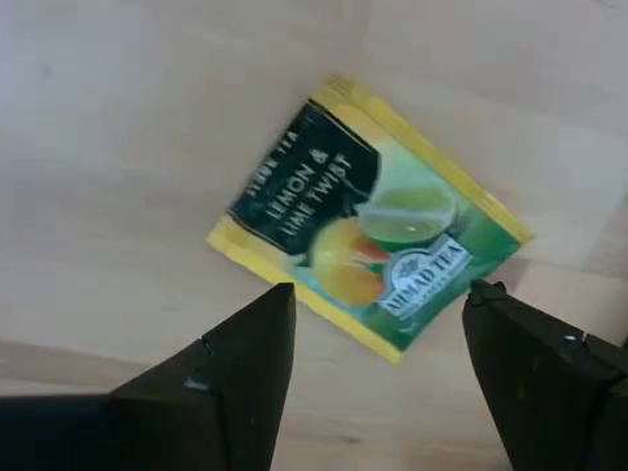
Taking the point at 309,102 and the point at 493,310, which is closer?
the point at 493,310

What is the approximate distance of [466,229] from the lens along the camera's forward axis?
12.7 centimetres

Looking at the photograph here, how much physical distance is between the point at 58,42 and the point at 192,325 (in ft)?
0.306

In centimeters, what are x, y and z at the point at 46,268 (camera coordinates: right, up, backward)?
(-8.8, -1.1, -14.6)

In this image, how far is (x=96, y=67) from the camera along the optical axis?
115mm

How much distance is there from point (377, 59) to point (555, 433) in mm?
92

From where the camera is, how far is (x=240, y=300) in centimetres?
14.6

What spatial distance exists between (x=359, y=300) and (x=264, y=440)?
0.066m

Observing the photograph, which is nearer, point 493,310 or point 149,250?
point 493,310

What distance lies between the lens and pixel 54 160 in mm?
128

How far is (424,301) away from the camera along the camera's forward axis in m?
0.138

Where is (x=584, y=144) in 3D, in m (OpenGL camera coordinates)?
(0.077, 0.026, -0.114)

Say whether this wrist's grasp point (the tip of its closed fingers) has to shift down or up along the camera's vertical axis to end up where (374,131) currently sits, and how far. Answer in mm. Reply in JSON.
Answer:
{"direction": "up", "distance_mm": 47}

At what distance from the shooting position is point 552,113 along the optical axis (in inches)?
4.36

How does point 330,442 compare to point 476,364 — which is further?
point 330,442

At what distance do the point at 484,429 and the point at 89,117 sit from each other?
7.09 inches

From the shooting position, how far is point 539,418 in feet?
0.228

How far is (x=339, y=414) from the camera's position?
0.169 metres

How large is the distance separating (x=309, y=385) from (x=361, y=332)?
0.034 m

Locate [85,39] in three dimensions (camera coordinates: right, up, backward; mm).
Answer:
(-58, 50, -112)

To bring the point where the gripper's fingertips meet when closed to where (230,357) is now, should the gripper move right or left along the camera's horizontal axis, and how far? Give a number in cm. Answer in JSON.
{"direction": "left", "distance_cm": 3.2}

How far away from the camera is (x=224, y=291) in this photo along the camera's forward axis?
0.476 ft

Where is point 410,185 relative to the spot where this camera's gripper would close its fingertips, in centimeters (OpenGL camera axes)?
(0.9, 3.2, -1.4)

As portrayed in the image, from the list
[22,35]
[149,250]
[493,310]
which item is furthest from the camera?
[149,250]

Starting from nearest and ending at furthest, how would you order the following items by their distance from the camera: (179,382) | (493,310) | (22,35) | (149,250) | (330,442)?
1. (179,382)
2. (493,310)
3. (22,35)
4. (149,250)
5. (330,442)

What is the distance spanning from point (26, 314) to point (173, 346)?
5.1 cm

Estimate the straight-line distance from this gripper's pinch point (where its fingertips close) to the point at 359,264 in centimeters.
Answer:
2.8
